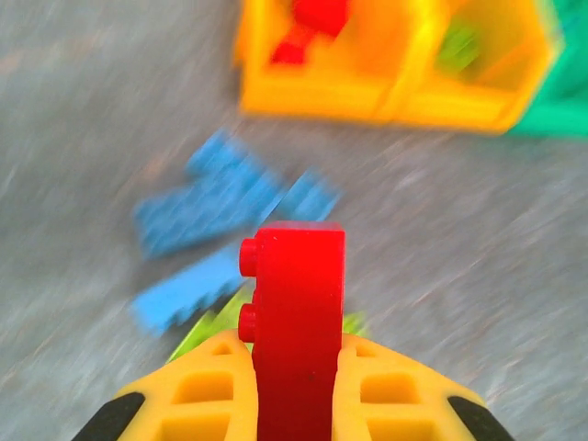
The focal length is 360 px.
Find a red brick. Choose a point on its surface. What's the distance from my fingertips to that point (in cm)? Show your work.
Where the fingertips would meet: pixel (294, 355), depth ≈ 9.4 cm
Red brick: pixel (296, 321), depth ≈ 7.7 cm
Forward = object depth − fingertip depth = 7.7 − 9.4 = -1.7 cm
Right of the fingertips ≈ 0.0 cm
Down from the fingertips ≈ -1.3 cm
Distance = √(forward² + right² + down²) = √((-1.7)² + 0.0² + (-1.3)²) = 2.1 cm
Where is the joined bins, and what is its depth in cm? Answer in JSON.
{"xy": [321, 92], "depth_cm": 25.3}
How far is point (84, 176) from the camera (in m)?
0.231
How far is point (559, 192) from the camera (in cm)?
36.6
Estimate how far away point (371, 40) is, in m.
0.294
